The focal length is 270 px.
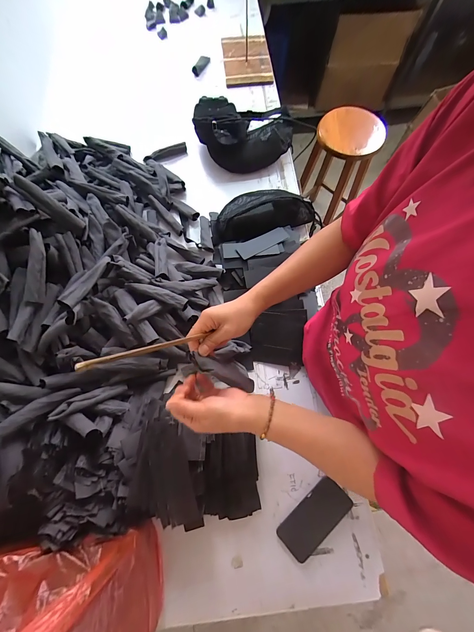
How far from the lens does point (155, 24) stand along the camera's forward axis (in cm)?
112.0

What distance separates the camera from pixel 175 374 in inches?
26.59

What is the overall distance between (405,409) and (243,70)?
133.4 cm

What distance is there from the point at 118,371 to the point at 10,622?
0.407m

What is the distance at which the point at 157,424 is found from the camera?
1.838 ft

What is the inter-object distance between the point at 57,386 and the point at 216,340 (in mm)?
388

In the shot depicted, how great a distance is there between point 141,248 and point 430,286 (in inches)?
29.11

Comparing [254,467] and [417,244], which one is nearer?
[417,244]

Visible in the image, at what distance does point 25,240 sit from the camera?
22.95 inches

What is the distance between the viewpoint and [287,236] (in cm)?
73.7

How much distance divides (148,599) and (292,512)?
312mm

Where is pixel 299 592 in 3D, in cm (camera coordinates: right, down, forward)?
(12.7, 56.3, 54.3)

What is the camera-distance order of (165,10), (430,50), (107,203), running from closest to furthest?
(107,203), (165,10), (430,50)

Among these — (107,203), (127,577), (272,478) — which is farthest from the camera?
(107,203)

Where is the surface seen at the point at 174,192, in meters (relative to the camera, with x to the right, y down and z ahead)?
(-0.196, -0.388, 0.834)

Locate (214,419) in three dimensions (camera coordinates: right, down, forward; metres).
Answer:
(-0.031, 0.148, 0.378)

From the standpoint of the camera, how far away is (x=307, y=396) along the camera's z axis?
2.185 ft

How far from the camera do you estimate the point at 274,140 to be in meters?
0.858

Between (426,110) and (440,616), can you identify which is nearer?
(440,616)

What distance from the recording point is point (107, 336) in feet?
2.159

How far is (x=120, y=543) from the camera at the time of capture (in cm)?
47.4

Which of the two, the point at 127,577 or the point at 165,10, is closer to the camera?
the point at 127,577

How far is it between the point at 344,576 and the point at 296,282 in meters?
0.624
